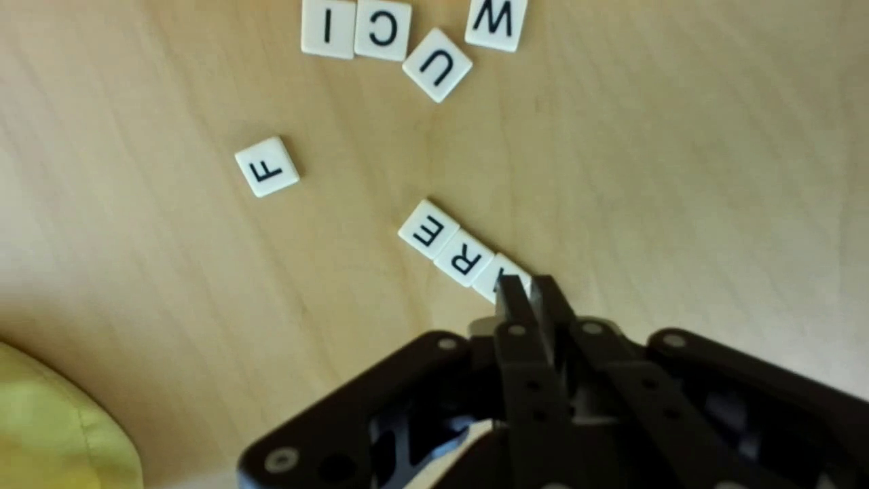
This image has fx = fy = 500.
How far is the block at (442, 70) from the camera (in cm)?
17.6
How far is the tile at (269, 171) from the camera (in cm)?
19.0
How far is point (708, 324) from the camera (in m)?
0.206
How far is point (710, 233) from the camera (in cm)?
19.4
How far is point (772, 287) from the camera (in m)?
0.200
